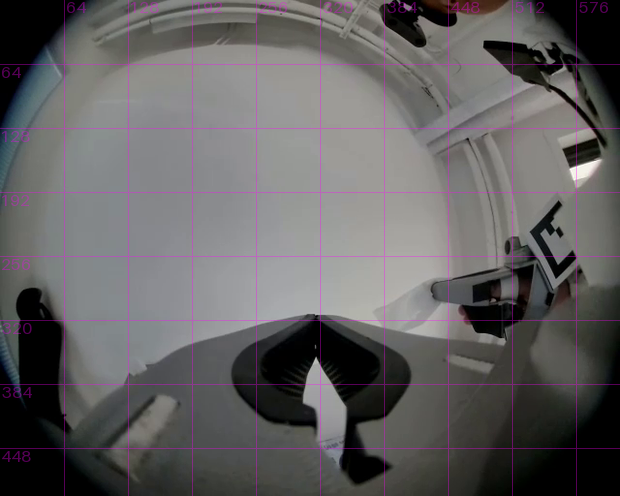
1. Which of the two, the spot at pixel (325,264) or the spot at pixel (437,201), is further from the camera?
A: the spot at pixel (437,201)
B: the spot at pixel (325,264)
A
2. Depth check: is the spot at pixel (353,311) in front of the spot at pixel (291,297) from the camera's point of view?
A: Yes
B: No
B
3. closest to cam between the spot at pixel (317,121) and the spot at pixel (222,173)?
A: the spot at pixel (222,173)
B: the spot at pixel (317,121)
A
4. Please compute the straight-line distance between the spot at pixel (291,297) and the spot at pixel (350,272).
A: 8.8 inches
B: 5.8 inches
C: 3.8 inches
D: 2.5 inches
A
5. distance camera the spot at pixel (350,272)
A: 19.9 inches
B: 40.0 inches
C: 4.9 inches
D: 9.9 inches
A
